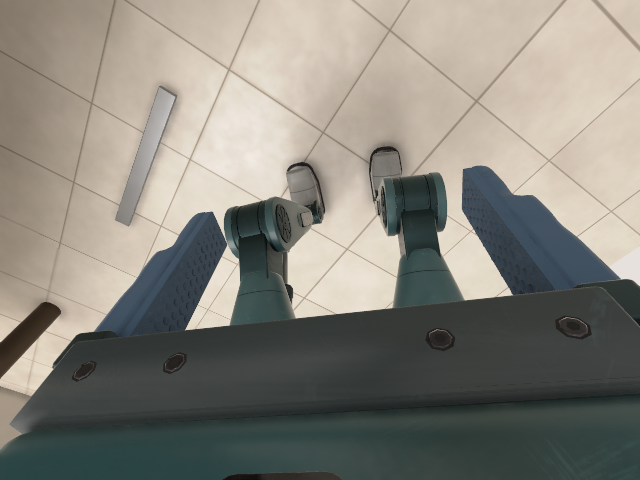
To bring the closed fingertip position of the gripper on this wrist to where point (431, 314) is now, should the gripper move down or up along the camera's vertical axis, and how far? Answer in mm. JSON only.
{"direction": "down", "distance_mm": 28}

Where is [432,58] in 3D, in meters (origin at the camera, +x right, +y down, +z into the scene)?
(0.287, -0.463, 0.851)

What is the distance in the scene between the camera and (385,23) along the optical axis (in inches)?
32.07

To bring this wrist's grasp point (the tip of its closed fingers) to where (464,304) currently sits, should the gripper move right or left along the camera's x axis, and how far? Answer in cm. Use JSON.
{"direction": "right", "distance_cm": 2.1}

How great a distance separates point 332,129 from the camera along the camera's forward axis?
38.00 inches

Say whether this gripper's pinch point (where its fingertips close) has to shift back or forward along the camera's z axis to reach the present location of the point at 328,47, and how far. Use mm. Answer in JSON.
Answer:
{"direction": "forward", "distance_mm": 698}

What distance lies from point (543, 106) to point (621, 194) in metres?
0.413

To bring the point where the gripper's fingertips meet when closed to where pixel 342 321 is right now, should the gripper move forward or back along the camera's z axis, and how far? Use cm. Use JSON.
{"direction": "back", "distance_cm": 8.7}

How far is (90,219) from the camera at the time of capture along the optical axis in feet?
3.908

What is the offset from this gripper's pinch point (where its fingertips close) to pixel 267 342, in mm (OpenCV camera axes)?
(-17, 34, -87)

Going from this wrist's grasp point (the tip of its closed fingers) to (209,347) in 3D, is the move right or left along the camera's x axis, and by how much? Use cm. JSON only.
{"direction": "left", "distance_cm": 2.9}

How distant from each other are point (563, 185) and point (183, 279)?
1214 mm

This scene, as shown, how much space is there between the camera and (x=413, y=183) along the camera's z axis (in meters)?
0.543

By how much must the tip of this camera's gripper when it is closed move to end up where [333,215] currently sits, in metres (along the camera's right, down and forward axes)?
(0.039, -0.069, 0.974)

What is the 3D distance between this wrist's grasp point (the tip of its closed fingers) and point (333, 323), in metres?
0.092

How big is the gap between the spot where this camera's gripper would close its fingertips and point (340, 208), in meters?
0.964

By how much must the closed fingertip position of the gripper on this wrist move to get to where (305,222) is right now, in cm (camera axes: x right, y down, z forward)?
(-3.9, -2.6, 61.0)

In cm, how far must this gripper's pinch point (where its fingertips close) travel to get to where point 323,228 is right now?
100.6

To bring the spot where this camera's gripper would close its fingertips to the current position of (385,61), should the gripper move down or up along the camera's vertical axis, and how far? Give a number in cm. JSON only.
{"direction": "up", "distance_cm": 44.7}

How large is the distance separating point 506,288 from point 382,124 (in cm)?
80.0
